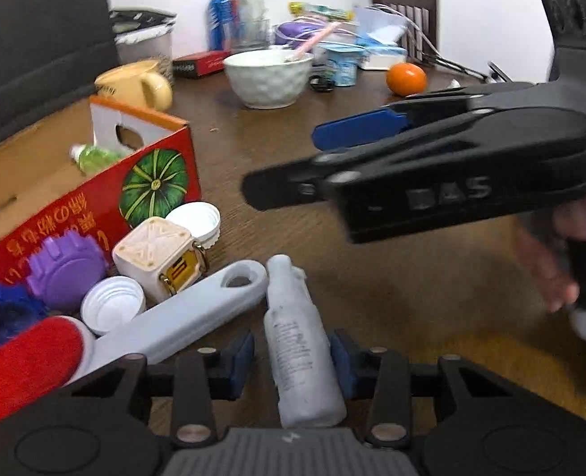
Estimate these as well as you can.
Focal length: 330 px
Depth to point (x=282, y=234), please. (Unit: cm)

23.7 cm, roughly.

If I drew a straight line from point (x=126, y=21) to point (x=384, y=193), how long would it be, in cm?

Looks like 57.1 cm.

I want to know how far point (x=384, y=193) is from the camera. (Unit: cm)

Somewhere near 8.6 cm.

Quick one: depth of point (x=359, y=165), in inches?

Looks like 3.9 in.

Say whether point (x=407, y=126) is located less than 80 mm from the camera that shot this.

No.

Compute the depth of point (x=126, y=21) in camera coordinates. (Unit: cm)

Depth: 42.1 cm.

